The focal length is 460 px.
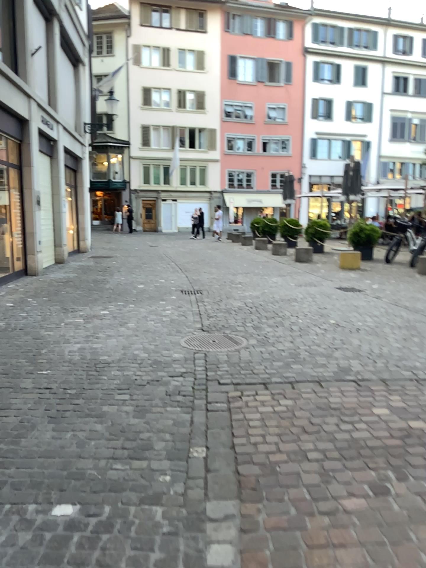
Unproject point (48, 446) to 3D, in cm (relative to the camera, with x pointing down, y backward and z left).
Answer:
(94, -259, 91)

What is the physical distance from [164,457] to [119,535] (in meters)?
0.64

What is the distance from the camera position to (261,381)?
3629mm

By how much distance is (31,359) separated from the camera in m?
4.12

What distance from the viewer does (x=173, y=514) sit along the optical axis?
2006 mm

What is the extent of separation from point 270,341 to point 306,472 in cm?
244

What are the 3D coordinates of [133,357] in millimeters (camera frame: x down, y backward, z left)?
(727, -4254, 723)

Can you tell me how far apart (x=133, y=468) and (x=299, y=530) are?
899mm

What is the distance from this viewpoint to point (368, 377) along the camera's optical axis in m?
3.67

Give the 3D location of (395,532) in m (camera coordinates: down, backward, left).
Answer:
(1.01, -1.85, -0.73)

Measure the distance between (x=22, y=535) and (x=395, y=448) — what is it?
1.88 metres

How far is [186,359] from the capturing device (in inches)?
166

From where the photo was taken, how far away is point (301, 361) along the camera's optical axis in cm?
411

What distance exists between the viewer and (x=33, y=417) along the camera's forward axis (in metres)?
2.96

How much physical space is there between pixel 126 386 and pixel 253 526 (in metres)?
1.81

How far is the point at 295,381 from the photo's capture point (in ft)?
11.8

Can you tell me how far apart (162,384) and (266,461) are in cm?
135

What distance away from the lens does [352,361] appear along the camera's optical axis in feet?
13.4
